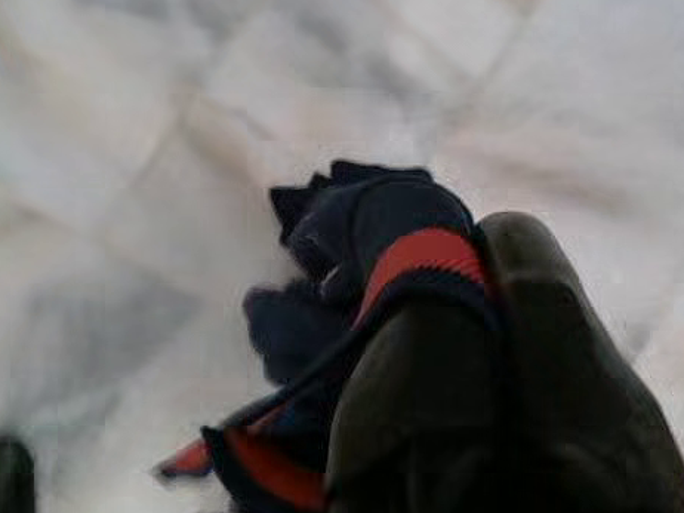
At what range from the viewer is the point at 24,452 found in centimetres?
66.2

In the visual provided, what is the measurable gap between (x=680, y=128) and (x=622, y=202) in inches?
5.00

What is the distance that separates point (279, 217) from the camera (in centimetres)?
68.8

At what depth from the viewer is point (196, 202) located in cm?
69.7

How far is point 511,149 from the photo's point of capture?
2.328 feet

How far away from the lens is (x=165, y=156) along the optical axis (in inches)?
27.70

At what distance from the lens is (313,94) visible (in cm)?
71.4

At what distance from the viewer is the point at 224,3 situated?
0.732 m

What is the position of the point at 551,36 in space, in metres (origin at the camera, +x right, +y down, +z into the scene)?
(0.264, -0.277, 0.733)

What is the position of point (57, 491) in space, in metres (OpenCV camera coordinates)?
(-0.304, 0.252, 0.668)

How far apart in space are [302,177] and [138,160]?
0.187 metres

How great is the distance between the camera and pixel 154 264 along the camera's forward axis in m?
0.688

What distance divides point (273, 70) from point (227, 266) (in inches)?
9.39

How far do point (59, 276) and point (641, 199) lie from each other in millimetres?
685

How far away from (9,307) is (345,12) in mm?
512

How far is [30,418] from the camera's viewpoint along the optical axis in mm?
676

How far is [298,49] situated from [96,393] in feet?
1.490

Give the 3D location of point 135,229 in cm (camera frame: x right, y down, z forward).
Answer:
(-23.1, -3.1, 69.3)
